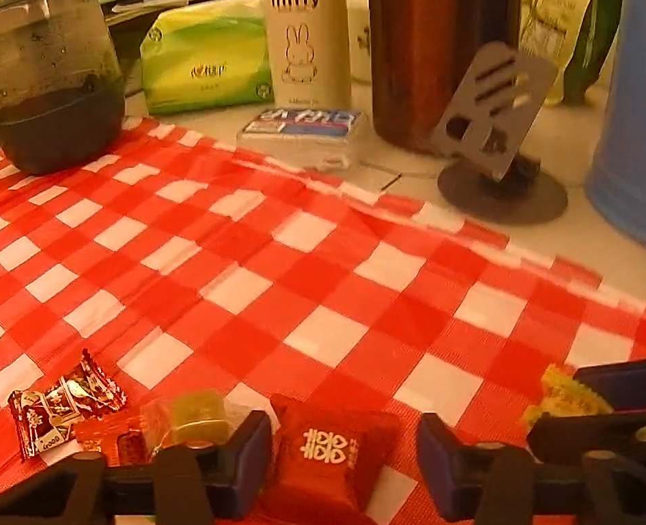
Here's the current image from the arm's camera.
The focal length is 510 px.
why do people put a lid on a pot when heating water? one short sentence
A lid keeps the heat in so the water boils faster.
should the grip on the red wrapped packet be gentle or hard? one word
Gentle
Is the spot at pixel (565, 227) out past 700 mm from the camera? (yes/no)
No
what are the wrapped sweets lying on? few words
a red and white checked tablecloth
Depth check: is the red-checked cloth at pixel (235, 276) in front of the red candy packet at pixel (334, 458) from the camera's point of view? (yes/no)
No
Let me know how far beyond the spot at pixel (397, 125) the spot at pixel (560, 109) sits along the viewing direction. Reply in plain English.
68 mm more distance.
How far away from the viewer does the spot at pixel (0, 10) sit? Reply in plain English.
Roughly 314 mm.
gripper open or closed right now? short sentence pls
The gripper is open.
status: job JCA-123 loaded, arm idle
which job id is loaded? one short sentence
The loaded job is JCA-123.
